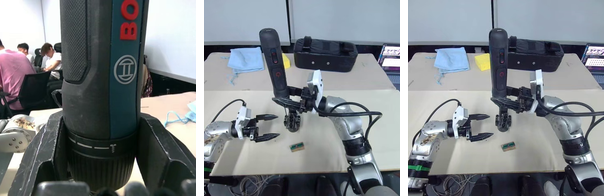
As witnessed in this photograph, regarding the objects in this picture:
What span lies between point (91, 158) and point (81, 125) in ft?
0.05

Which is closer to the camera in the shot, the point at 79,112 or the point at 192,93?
the point at 79,112

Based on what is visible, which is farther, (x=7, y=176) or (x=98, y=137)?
(x=7, y=176)

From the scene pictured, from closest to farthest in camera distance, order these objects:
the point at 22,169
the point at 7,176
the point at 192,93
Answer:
the point at 22,169
the point at 7,176
the point at 192,93

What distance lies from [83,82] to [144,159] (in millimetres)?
45

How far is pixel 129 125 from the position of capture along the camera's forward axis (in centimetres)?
7.2

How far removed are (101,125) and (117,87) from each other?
1.7 cm

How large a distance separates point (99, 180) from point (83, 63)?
5.6 centimetres

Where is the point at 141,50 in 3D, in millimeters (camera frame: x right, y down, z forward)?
(17, -19, 66)

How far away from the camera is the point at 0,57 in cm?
132.7

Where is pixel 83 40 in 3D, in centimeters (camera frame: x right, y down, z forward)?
(-0.6, -2.1, 5.9)

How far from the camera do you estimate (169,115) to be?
0.58m

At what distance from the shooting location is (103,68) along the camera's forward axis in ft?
0.20

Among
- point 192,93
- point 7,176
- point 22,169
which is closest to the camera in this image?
point 22,169

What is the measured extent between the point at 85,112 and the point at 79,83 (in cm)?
1.2

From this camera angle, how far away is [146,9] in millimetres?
64

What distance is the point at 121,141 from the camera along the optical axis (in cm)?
7.2

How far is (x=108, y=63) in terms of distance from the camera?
0.06 metres

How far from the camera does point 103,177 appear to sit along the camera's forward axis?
7.7 centimetres

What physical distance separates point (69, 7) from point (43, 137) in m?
0.05

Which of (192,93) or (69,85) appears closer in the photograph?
(69,85)

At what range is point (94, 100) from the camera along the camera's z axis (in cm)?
6.3

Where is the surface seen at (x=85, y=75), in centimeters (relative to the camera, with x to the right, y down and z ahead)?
(-0.5, -0.9, 6.2)
